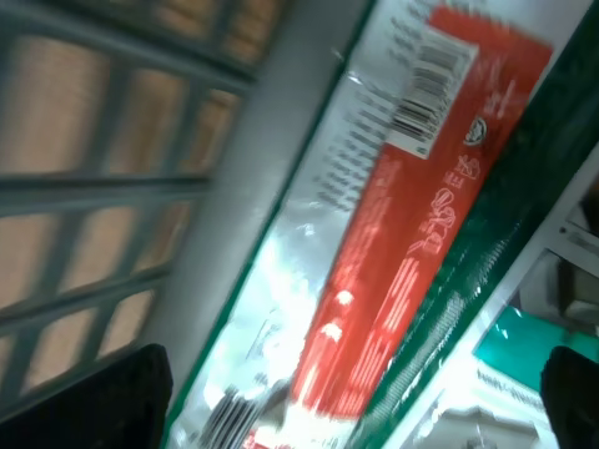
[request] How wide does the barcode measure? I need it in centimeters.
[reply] 1.4 centimetres.
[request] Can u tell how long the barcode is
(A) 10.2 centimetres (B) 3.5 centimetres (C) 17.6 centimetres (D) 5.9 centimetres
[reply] (B)
